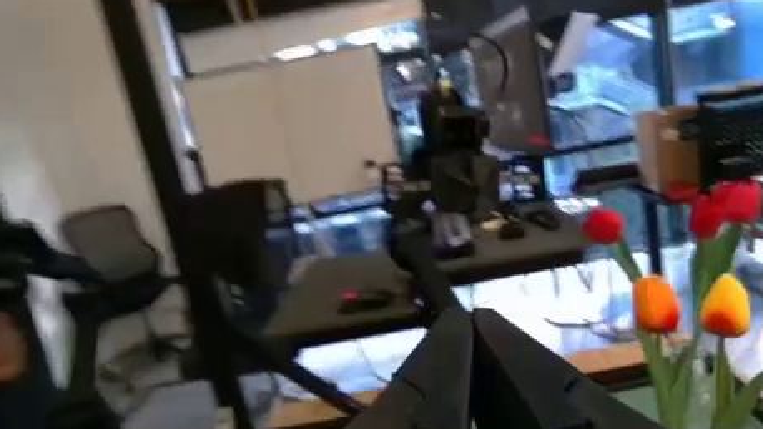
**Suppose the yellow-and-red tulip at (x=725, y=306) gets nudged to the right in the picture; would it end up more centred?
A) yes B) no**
B)

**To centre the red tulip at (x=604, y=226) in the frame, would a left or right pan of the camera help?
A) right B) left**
A)

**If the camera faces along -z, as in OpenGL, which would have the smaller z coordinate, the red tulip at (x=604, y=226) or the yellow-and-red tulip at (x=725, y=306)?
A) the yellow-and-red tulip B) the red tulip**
B)

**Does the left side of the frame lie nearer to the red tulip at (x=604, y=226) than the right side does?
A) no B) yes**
A)

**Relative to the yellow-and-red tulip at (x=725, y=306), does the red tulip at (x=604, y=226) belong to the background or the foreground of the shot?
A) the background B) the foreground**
A)

